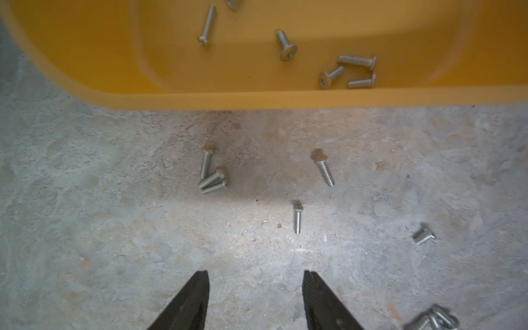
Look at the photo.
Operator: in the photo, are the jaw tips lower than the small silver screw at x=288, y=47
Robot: Yes.
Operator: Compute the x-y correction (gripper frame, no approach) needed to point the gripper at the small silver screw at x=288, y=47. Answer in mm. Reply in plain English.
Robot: To center the small silver screw at x=288, y=47 on the tool axis, the gripper moves 19 mm to the right and 100 mm up.
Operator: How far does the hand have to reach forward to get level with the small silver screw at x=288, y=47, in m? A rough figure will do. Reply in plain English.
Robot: Along the gripper's pointing direction, the small silver screw at x=288, y=47 lies ahead of the fingertips by 0.07 m.
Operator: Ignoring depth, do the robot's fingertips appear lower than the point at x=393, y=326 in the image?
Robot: No.
